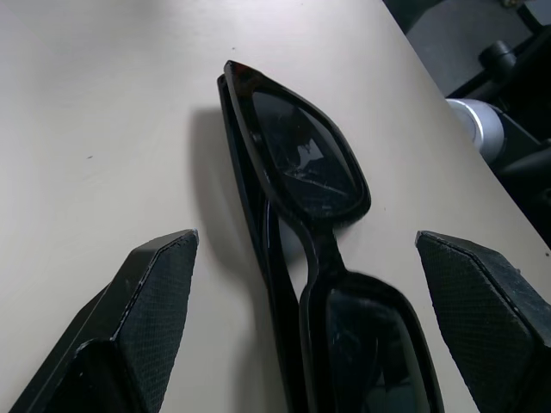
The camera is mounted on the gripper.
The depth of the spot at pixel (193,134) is 0.131 meters.
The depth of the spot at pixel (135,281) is 0.067 meters.
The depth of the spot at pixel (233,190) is 0.126 meters.
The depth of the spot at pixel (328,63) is 0.173 meters.
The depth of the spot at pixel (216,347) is 0.098 meters.
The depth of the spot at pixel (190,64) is 0.146 meters.
